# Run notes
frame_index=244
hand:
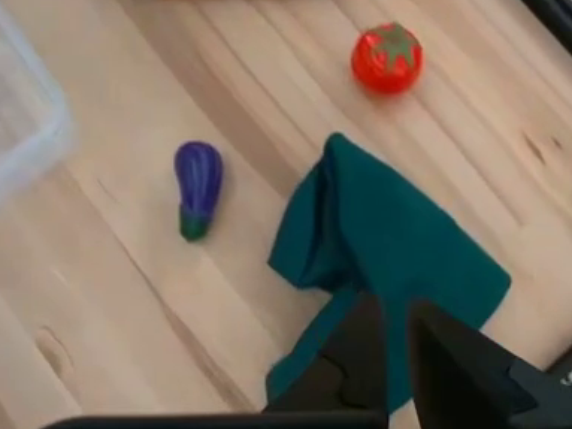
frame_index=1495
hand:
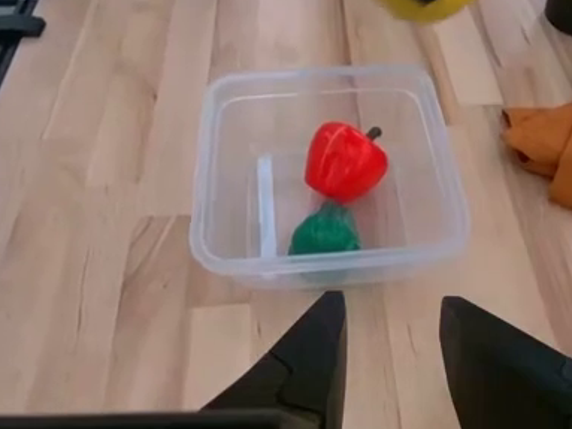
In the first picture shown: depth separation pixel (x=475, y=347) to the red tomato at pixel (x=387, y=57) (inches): 11
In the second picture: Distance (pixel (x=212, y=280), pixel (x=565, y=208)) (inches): 11
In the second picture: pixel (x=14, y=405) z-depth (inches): 12
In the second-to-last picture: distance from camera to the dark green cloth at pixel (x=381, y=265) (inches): 12
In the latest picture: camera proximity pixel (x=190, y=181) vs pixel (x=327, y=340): pixel (x=327, y=340)
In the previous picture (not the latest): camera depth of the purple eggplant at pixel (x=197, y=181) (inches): 14
